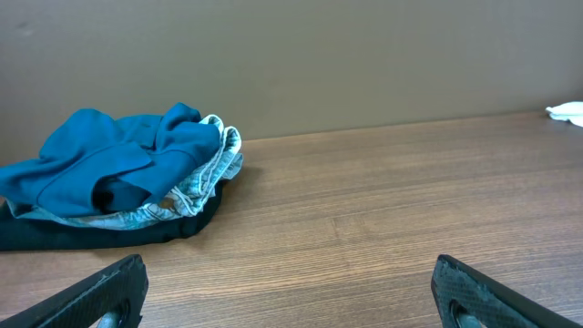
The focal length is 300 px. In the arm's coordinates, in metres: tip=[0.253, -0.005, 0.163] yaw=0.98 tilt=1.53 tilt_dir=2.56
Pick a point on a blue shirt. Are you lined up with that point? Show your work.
Blue shirt: pixel (112, 162)
Going straight down, the gripper lands: below the picture
Offset right in the picture: about -0.209 m
Offset up in the picture: about 0.226 m
Picture right, in the arm's axes = (cos(yaw), sin(yaw)) = (cos(0.98), sin(0.98)) = (0.557, 0.830)
Picture up, in the arm's axes = (-sin(yaw), cos(yaw)) = (-0.830, 0.557)
Move = offset right * picture right + offset up * picture up = -0.209 * (0.557, 0.830) + 0.226 * (-0.830, 0.557) = (-0.304, -0.048) m
Goal = tip + move = (0.253, -0.005) + (-0.304, -0.048) = (-0.051, -0.053) m
Length of the move = sqrt((-0.304)^2 + (-0.048)^2) = 0.308 m
Lined up (within 0.02 m)? 0.308 >= 0.02, so no
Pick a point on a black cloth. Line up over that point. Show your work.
Black cloth: pixel (27, 235)
Going straight down, the gripper lands: below the picture
Offset right in the picture: about -0.345 m
Offset up in the picture: about 0.212 m
Picture right, in the arm's axes = (cos(yaw), sin(yaw)) = (cos(0.98), sin(0.98)) = (0.557, 0.830)
Picture up, in the arm's axes = (-sin(yaw), cos(yaw)) = (-0.830, 0.557)
Move = offset right * picture right + offset up * picture up = -0.345 * (0.557, 0.830) + 0.212 * (-0.830, 0.557) = (-0.368, -0.168) m
Goal = tip + move = (0.253, -0.005) + (-0.368, -0.168) = (-0.115, -0.173) m
Length of the move = sqrt((-0.368)^2 + (-0.168)^2) = 0.405 m
Lined up to begin with (within 0.02 m)? 0.405 >= 0.02, so no
